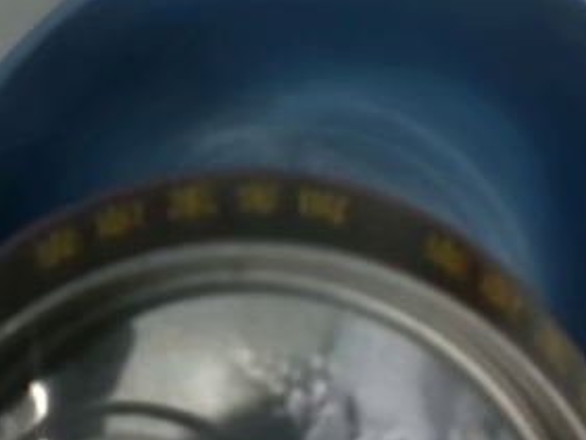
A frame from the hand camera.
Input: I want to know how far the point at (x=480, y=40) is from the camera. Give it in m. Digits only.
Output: 0.195
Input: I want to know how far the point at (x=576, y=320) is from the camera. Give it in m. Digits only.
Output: 0.212
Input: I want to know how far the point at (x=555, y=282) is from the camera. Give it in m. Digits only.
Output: 0.214
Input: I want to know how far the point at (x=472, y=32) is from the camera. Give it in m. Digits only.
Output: 0.194
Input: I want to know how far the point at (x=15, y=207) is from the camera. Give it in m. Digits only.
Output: 0.190
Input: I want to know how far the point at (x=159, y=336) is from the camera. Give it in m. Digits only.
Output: 0.095
